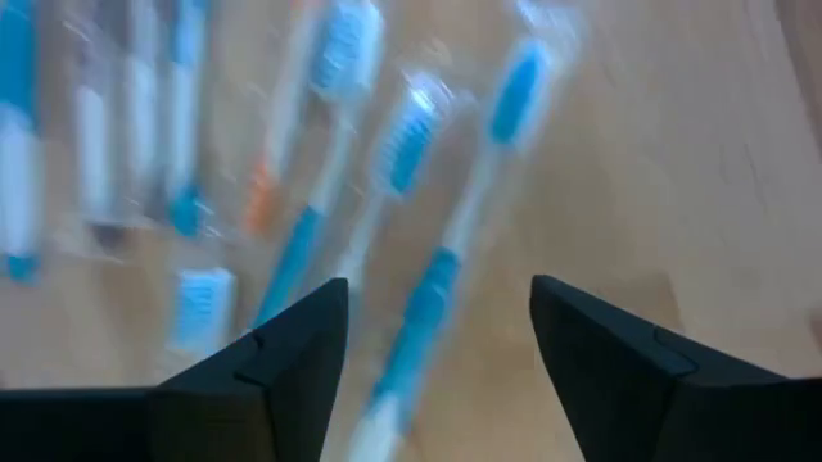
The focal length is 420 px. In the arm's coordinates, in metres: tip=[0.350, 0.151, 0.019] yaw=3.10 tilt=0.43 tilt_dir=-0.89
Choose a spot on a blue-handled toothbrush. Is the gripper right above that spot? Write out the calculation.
Blue-handled toothbrush: pixel (430, 308)
Spot straight below the gripper: (466, 281)
Offset right in the picture ≈ -0.012 m
Offset up in the picture ≈ -0.009 m
Picture right, in the arm's axes = (cos(yaw), sin(yaw)) = (cos(3.10), sin(3.10)) = (-0.999, 0.042)
Picture up, in the arm's axes = (-sin(yaw), cos(yaw)) = (-0.042, -0.999)
Move = offset right × picture right + offset up × picture up = -0.012 × (-0.999, 0.042) + (-0.009) × (-0.042, -0.999) = (0.012, 0.008) m
New position = tip + move = (0.350, 0.151) + (0.012, 0.008) = (0.362, 0.159) m
Distance to move = √(0.012² + 0.008²) = 0.014 m
Lined up (within 0.02 m)? 0.014 < 0.02, so yes
